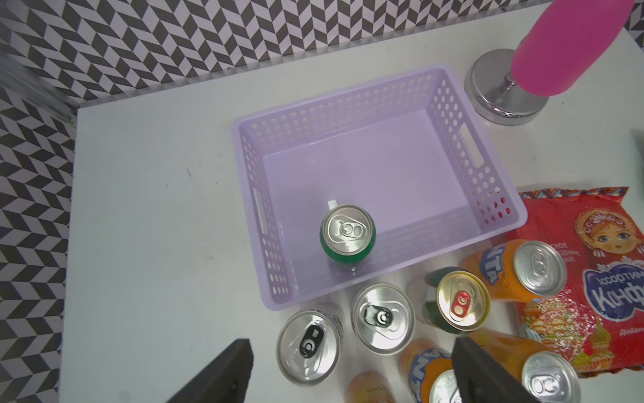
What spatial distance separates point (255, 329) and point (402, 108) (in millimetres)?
416

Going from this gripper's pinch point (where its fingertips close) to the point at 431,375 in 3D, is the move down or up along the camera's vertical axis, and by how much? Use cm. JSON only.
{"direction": "down", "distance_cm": 9.6}

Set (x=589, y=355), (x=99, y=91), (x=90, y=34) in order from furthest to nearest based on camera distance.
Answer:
(x=99, y=91), (x=90, y=34), (x=589, y=355)

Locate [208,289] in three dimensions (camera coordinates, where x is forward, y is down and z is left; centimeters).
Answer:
(34.2, 10.7, 19.8)

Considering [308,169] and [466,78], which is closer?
[308,169]

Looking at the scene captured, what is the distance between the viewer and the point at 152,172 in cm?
39.9

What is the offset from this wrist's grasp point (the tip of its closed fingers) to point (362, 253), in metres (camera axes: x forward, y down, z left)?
(0.151, -0.010, -0.025)

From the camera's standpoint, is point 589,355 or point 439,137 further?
point 439,137

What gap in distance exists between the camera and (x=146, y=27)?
0.382 m

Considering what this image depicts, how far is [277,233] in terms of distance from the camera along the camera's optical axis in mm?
349

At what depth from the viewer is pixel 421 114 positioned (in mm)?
420

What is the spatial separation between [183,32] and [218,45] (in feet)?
0.178

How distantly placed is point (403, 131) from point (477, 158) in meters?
0.127

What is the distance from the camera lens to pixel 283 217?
14.44 inches

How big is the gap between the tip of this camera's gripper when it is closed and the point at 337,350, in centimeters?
11.2

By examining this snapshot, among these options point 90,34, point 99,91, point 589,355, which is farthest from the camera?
point 99,91

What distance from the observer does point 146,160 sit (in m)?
0.405

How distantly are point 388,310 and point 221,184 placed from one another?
33.6 cm

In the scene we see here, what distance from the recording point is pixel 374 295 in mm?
205

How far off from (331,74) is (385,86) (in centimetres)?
15.6

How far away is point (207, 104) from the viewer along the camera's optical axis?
0.437 m

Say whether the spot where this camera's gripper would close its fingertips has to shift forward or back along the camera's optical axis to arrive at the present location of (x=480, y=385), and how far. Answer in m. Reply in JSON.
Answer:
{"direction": "back", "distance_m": 0.022}

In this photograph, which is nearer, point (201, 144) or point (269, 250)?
point (269, 250)

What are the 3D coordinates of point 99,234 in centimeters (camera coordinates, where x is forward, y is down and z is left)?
(37.0, 3.0, 39.4)

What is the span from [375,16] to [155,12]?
0.391 metres

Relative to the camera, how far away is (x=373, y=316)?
199 mm

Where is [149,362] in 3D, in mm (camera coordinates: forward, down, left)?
(317, 195, 268)
